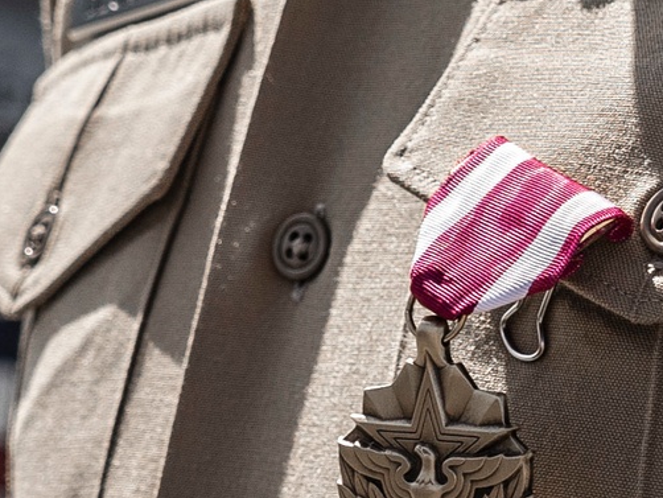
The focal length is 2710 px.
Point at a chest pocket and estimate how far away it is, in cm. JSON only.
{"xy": [82, 288], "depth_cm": 55.2}
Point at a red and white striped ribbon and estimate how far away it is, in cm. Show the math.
Position in the image: (503, 231)
Edge pixels: (410, 276), (592, 190)
Span in the image = sqrt((592 - 410)**2 + (276 - 190)**2) = 201 px
Physical span ~ 3.3 cm
Depth = focal length * physical span / span in the image = 2710 * 3.3 / 201 = 44.5 cm
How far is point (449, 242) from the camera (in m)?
0.442
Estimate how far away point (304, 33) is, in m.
0.499
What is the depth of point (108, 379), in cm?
52.6
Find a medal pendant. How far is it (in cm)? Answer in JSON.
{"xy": [435, 477], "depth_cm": 43.3}
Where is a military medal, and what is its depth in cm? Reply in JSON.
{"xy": [435, 408], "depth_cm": 43.8}
